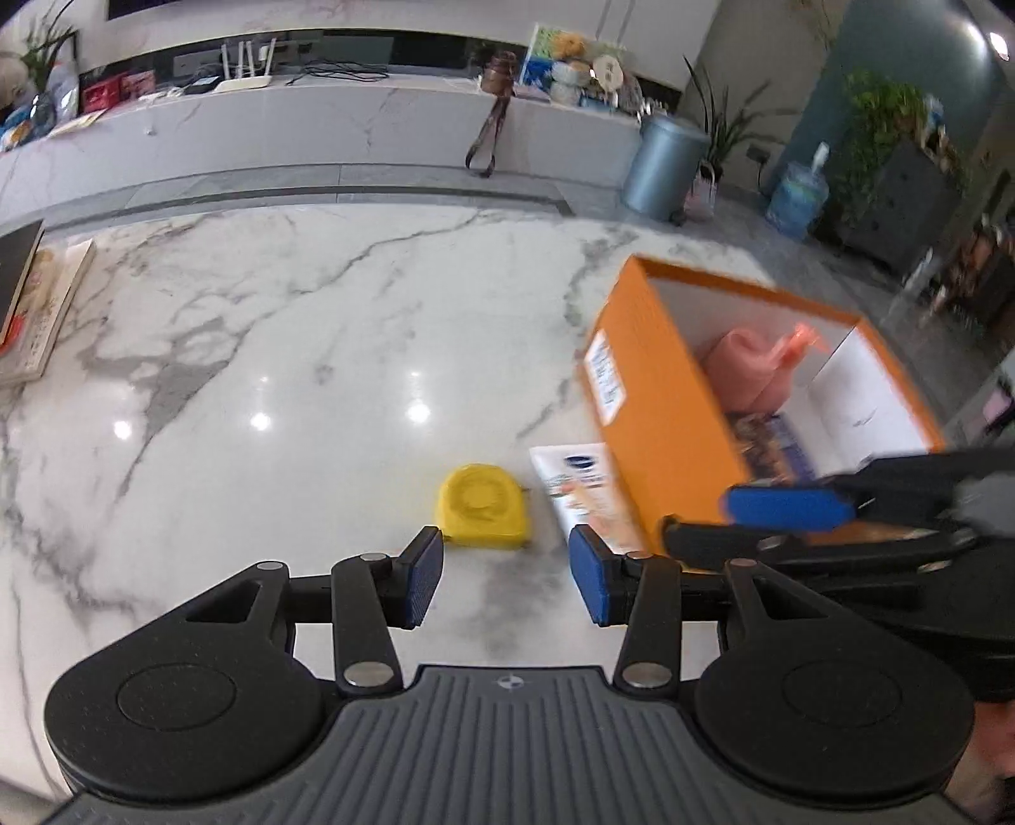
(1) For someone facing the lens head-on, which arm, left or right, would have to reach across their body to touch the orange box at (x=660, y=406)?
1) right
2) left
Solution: 1
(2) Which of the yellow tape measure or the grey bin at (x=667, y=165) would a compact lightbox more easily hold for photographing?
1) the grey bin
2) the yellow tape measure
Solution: 2
